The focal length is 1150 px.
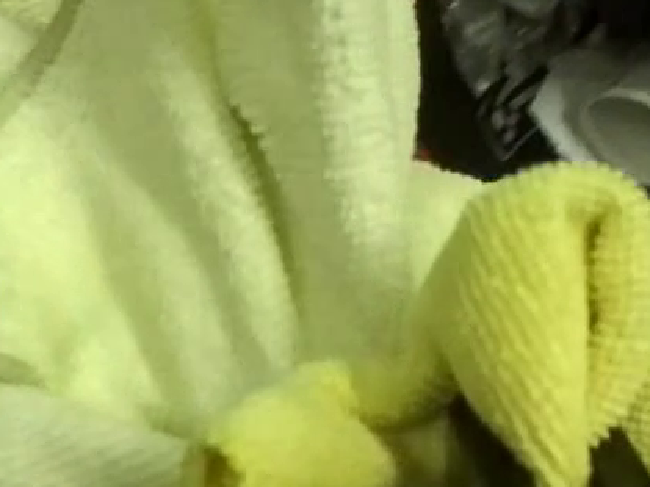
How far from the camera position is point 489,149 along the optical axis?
0.816 m

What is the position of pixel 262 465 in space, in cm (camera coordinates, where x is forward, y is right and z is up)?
(13.7, -0.8, -2.7)

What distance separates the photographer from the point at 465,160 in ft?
2.677

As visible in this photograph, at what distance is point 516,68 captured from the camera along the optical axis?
0.769m

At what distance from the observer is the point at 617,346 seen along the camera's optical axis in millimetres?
139

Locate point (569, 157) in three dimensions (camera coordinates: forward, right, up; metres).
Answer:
(0.798, 0.168, 0.059)

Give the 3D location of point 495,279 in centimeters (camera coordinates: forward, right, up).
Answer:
(13.6, 2.0, -0.4)

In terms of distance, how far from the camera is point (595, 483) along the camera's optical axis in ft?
0.471

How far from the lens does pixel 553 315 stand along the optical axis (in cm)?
13.5

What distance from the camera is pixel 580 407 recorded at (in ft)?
0.443

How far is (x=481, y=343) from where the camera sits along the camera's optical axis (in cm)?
13.7

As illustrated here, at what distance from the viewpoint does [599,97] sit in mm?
768
